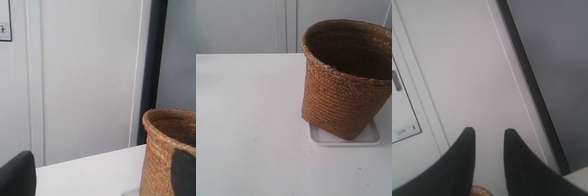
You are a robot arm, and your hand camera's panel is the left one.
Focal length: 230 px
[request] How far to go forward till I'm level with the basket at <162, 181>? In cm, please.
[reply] The basket at <162, 181> is 26.1 centimetres ahead.
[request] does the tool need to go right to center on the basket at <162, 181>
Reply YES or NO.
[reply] YES
